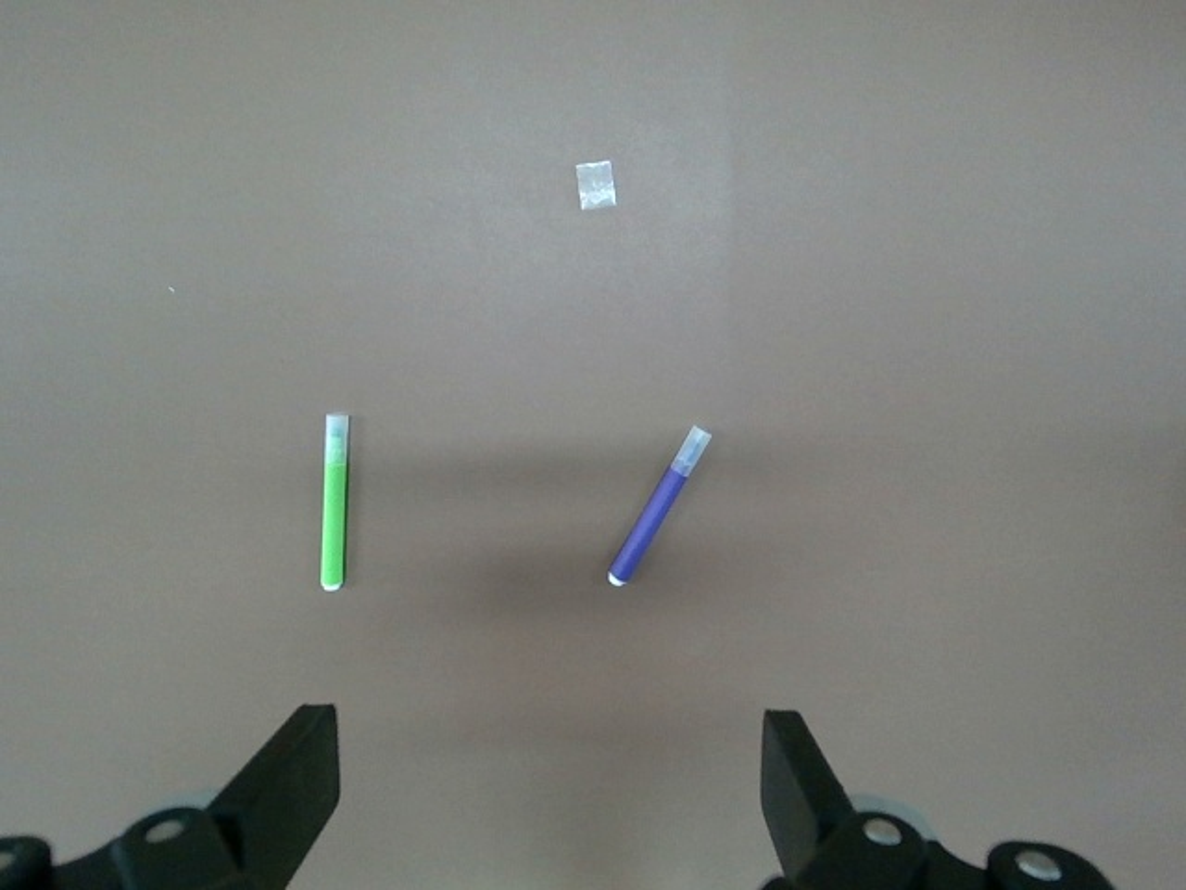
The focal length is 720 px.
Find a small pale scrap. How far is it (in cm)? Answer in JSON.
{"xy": [595, 177], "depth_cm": 48.7}
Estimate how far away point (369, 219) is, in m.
0.491
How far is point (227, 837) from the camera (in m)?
0.110
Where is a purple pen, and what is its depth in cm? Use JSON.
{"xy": [693, 445], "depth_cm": 52.2}
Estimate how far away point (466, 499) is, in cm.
53.0
